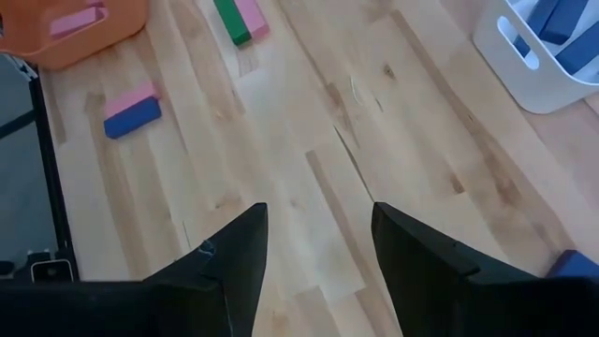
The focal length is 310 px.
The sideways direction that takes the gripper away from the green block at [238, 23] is right.
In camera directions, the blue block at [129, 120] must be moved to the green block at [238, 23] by 14.2 cm to the right, 12.3 cm up and 0.5 cm back.
